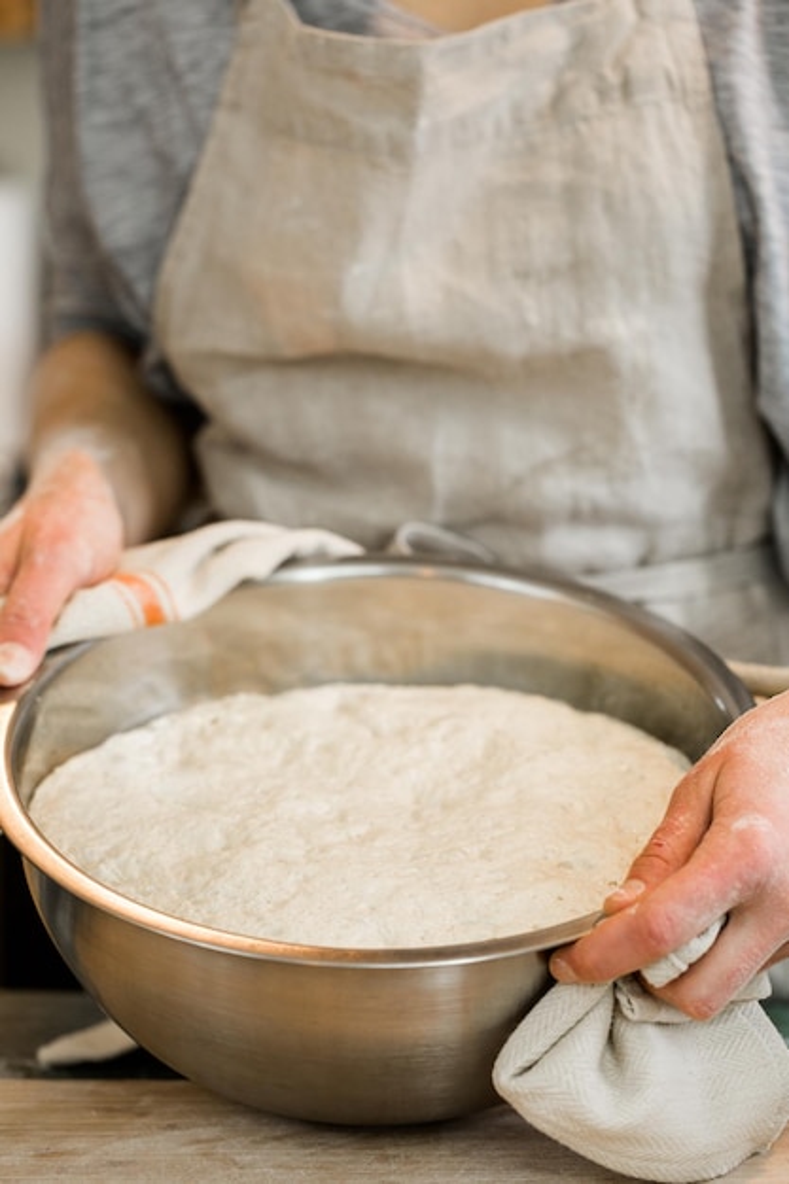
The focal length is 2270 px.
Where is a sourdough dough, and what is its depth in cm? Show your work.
Location: (366, 810)
Edge pixels: (36, 816), (666, 799)
Size in the image = √((666 − 36)² + (816 − 799)²) = 630 px
Physical size ≈ 25.5 cm
Depth = focal length × physical size / size in the image = 2270 × 25.5 / 630 = 91.9 cm
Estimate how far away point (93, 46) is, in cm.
115.2
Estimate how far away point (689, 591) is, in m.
1.088
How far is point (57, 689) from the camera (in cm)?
97.2
